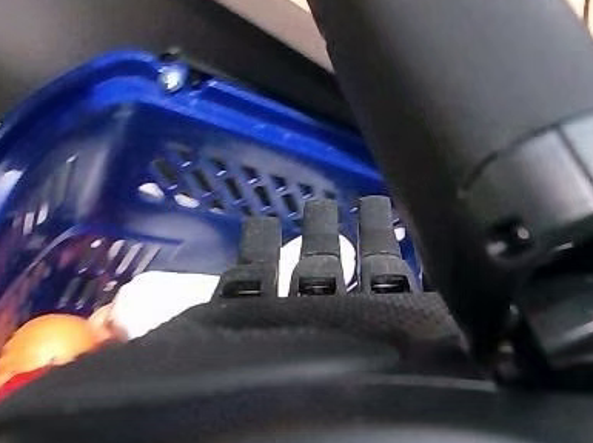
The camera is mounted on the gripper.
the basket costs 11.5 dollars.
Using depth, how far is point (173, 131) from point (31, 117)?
9.1 cm.
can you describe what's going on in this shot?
a dark robot hand or gripper fills the bottom and right side of the view, close to the camera. behind it is a blue plastic basket with slotted sides. there are some white items and a round orange thing in there too, though they're partly hidden.
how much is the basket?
the basket is 11.5 dollars.
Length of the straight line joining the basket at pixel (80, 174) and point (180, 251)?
12.8 cm.
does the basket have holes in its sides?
yes, its sides have slotted holes.
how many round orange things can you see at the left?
there's one round orange thing at the left.
